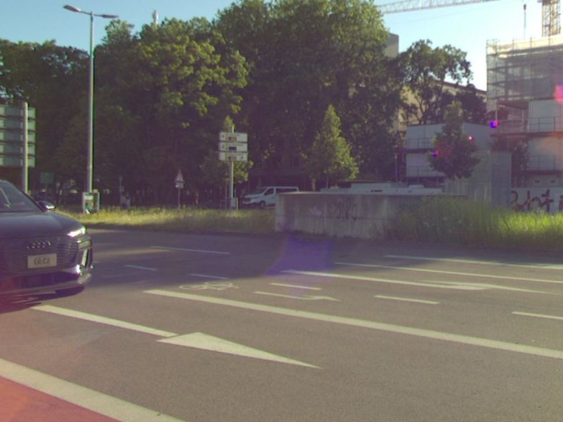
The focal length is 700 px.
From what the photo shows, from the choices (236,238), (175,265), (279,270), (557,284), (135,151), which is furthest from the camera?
(135,151)

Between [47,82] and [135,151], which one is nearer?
[135,151]

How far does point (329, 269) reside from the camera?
1224 cm

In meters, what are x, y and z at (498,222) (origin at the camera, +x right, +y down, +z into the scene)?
(4.59, 0.25, 14.40)

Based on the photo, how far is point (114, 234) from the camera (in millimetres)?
23087

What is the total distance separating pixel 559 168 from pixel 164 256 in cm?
4236

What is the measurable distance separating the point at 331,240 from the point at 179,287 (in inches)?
280

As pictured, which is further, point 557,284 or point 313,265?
point 313,265

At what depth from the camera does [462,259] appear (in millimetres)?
13044

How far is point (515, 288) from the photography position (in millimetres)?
9505

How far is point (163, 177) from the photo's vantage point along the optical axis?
217 ft

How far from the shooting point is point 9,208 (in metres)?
11.4

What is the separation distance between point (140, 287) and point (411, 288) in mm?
4007

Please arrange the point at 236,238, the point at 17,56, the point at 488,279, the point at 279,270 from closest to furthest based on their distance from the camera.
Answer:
the point at 488,279 → the point at 279,270 → the point at 236,238 → the point at 17,56

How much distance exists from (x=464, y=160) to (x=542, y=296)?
26547 mm

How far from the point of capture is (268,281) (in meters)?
10.9

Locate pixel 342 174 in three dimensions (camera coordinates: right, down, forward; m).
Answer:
(3.62, -2.09, 40.80)

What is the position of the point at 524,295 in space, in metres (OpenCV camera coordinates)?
(3.15, 1.07, 8.78)

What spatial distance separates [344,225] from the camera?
1727 cm

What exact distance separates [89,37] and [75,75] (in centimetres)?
5200

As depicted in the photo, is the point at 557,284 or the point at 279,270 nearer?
the point at 557,284

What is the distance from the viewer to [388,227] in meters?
16.2

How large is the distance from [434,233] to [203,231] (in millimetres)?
7969
